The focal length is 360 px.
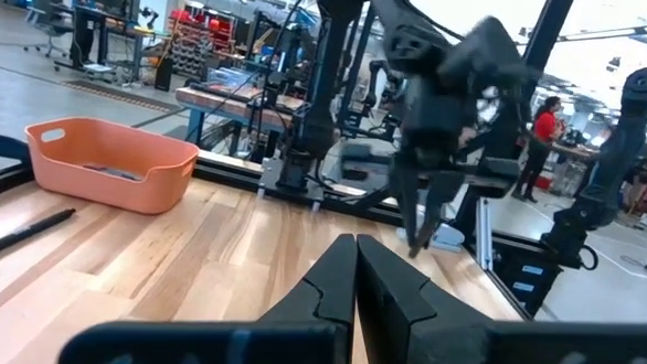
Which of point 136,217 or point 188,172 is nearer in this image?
point 136,217

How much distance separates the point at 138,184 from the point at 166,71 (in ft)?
15.507

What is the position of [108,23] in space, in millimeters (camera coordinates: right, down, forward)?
(-2660, -1963, 4473)

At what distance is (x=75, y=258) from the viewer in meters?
0.377

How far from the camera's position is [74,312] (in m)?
0.311

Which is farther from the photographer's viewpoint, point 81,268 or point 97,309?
point 81,268

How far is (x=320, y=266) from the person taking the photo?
0.081m

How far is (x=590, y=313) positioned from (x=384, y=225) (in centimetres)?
267.5

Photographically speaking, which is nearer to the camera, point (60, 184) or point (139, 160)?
point (60, 184)

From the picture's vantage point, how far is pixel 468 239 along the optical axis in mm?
701

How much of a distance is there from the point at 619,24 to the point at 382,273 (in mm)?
5009

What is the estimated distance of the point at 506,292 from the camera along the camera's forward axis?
56.0cm

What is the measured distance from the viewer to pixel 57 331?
0.948 feet

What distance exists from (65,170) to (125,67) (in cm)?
500.1

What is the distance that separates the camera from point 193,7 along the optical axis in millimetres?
4339

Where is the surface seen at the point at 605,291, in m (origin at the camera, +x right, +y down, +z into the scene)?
(2.377, 0.925, 2.928)

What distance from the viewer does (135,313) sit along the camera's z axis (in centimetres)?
32.9

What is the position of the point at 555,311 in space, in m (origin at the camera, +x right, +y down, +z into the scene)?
(1.612, 0.899, 2.415)

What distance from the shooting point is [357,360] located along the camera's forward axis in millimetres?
346

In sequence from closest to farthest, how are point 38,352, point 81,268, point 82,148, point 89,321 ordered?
point 38,352 < point 89,321 < point 81,268 < point 82,148

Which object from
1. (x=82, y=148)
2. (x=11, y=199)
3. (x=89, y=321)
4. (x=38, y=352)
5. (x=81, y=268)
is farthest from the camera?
(x=82, y=148)

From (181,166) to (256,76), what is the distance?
6.180 ft

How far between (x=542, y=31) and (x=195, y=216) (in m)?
0.647
